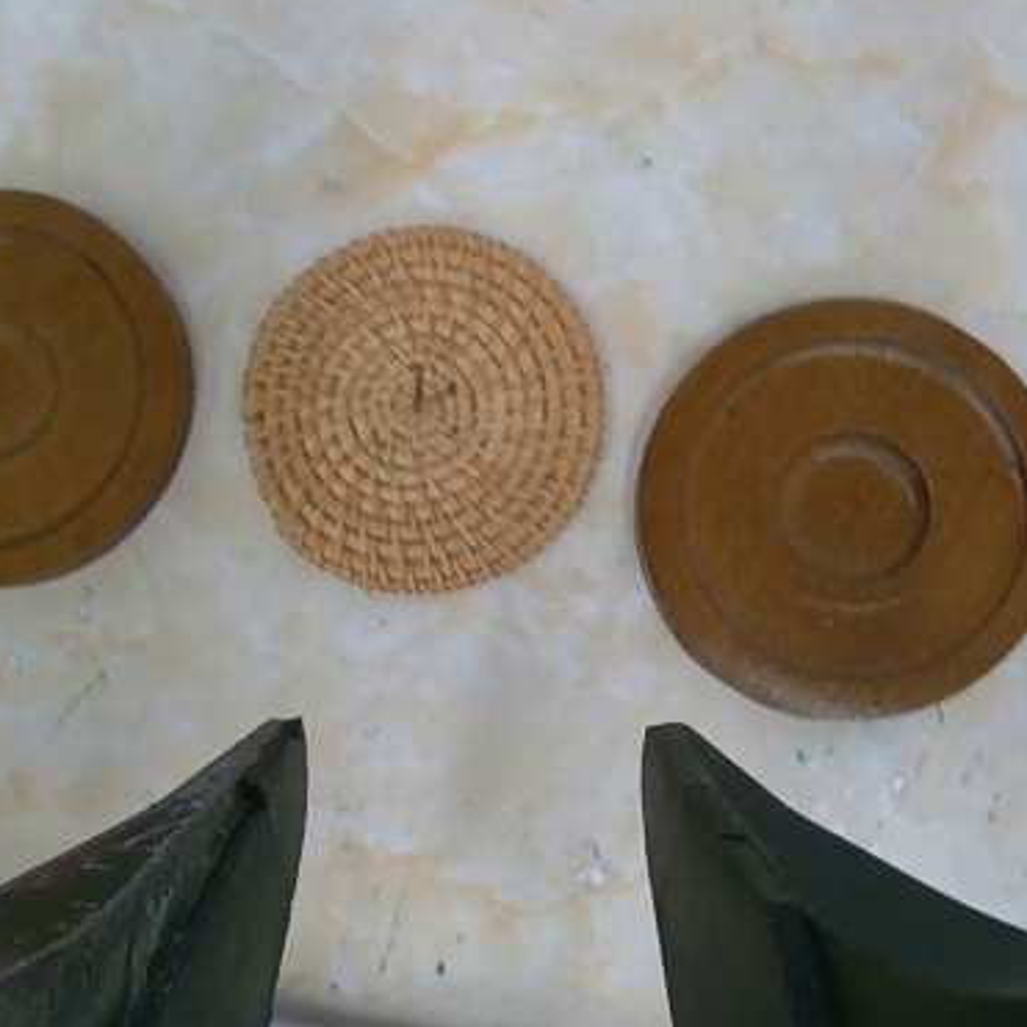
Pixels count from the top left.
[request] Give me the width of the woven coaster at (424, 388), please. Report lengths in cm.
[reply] 9.6 centimetres.
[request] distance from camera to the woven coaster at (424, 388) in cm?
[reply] 28.9 centimetres.
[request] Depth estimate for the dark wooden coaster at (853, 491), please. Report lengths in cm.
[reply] 28.4 centimetres.
